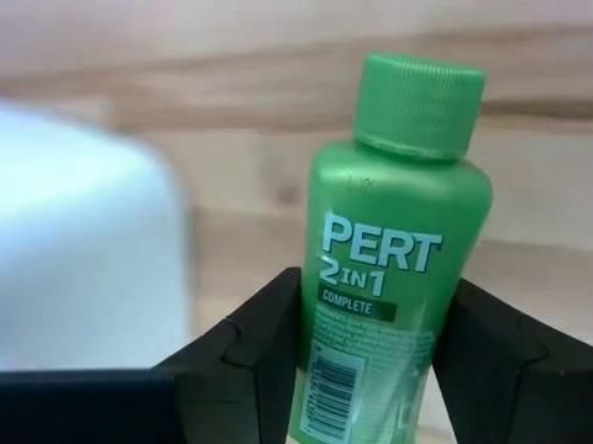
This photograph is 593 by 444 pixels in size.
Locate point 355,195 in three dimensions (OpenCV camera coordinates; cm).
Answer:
(1.0, -0.5, 7.0)

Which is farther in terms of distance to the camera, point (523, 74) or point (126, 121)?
point (126, 121)

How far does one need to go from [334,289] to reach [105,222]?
8.5cm

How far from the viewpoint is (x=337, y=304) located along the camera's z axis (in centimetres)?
8.0

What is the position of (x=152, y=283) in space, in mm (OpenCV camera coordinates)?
(-54, 23, 158)

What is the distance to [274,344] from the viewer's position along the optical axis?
0.07 meters

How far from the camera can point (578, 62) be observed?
9.1cm

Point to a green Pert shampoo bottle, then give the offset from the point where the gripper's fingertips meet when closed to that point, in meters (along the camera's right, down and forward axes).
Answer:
(384, 241), offset (-0.004, -0.015, -0.037)

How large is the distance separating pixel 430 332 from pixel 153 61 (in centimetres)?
12.4

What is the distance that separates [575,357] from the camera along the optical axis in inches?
2.27

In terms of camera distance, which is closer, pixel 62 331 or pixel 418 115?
pixel 418 115

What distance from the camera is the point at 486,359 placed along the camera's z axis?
6.9 cm

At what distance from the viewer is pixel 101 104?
6.29 inches

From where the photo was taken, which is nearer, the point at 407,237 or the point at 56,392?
the point at 56,392

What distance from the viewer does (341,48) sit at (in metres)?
0.11

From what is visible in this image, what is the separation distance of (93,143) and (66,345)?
0.07 m

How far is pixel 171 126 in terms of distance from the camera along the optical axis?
0.495ft
